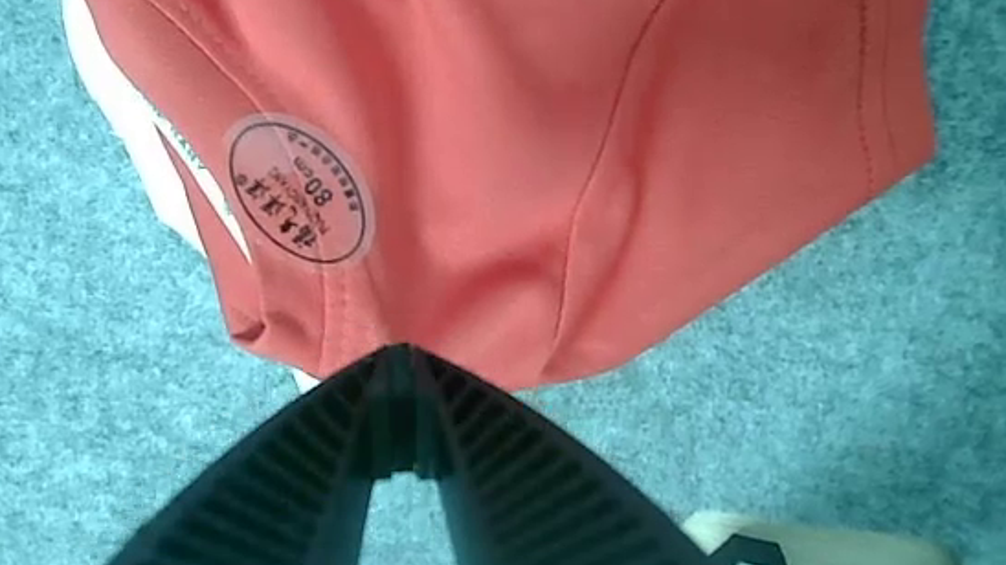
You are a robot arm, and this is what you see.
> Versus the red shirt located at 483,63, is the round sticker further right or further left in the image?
left
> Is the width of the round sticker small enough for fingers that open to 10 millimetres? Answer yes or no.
no
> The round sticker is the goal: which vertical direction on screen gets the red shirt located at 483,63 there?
down
